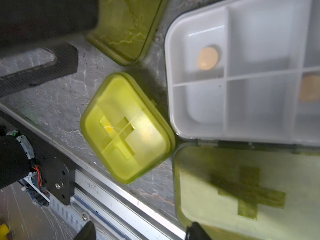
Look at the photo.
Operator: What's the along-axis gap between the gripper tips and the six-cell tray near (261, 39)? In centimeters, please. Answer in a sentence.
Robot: Ignoring sideways offset, the six-cell tray near (261, 39) is ahead of the fingertips along the approach axis by 3 cm.
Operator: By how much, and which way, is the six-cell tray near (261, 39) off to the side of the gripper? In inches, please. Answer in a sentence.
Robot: The off-center distance of the six-cell tray near (261, 39) from the gripper centerline is 2 in to the right.
